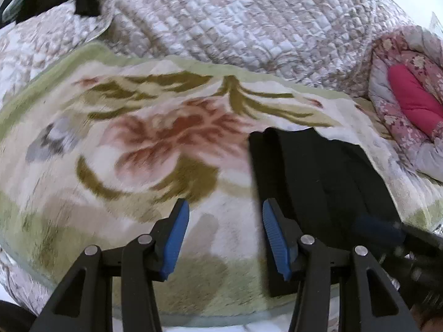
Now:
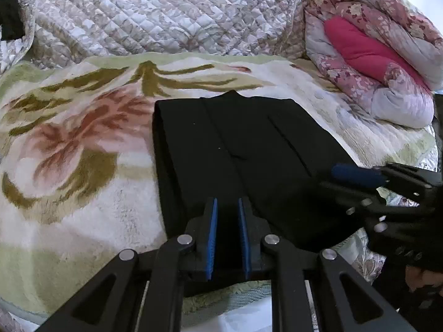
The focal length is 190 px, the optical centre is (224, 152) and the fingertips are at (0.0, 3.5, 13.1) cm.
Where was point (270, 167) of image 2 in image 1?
[346, 206]
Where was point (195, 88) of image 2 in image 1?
[278, 115]
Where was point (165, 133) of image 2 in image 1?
[284, 163]
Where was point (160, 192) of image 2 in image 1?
[260, 211]
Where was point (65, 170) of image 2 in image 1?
[158, 170]
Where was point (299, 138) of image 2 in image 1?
[365, 185]
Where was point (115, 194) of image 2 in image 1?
[218, 207]
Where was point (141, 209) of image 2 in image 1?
[242, 223]
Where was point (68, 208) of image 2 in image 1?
[168, 211]
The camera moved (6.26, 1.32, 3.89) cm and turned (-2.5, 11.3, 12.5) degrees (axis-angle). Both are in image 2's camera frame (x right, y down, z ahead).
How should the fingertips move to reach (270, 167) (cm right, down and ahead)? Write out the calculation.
Match in image 1: (346, 206)
Lens distortion: too large to triangulate
Depth by eye ~ 15.9 cm
Right of the camera = (x - centre x) * depth / focal length = (270 - 224) * 15.9 / 190 = 3.8 cm
Down from the camera = (y - centre y) * depth / focal length = (167 - 152) * 15.9 / 190 = 1.3 cm
Offset = (right, down, depth) - fingertips = (3.8, 1.3, 15.9) - (0.0, 3.5, 13.1) = (3.8, -2.2, 2.8) cm
Would closing now pinch that exact spot? no
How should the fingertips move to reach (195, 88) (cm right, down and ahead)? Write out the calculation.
Match in image 1: (278, 115)
Lens distortion: too large to triangulate
Depth by eye ~ 30.0 cm
Right of the camera ~ -4.9 cm
Down from the camera ~ -10.8 cm
Offset = (right, down, depth) - fingertips = (-4.9, -10.8, 30.0) - (0.0, 3.5, 13.1) = (-4.9, -14.3, 16.9) cm
Would closing now pinch that exact spot? no
